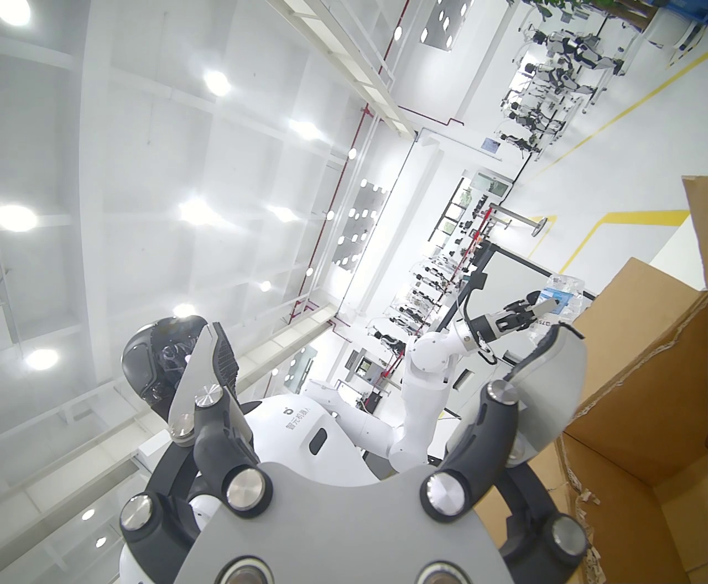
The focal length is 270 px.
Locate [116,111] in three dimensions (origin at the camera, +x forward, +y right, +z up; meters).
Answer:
(2.273, -2.116, 1.708)

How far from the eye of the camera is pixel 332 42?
3246 millimetres

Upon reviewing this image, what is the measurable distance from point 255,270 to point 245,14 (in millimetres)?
3282

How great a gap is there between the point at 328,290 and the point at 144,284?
12.902 feet

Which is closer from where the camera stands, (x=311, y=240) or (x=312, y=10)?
(x=312, y=10)

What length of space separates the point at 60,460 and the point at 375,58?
22.449 feet

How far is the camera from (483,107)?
4.662 meters

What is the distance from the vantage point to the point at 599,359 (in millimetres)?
345

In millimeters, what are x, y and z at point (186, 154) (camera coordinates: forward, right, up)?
(2920, -1814, 1599)

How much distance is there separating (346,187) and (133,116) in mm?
3634

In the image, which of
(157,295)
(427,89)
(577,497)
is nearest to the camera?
(577,497)

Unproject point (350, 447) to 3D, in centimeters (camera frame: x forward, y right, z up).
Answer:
(54.6, 0.4, -30.3)

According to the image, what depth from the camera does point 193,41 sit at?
8.014ft

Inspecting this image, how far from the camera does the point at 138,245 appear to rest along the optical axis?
115.31 inches

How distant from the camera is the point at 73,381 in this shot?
289.7 centimetres

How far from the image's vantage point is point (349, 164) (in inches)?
207.74

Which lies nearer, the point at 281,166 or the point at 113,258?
the point at 113,258

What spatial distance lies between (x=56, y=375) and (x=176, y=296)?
1.436 metres

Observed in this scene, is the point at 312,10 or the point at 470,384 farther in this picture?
the point at 312,10

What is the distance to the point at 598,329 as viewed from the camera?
0.377 meters

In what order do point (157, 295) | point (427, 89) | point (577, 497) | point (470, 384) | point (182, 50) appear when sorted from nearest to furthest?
point (577, 497) → point (470, 384) → point (182, 50) → point (157, 295) → point (427, 89)

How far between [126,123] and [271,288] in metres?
3.103

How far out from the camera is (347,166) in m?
5.251
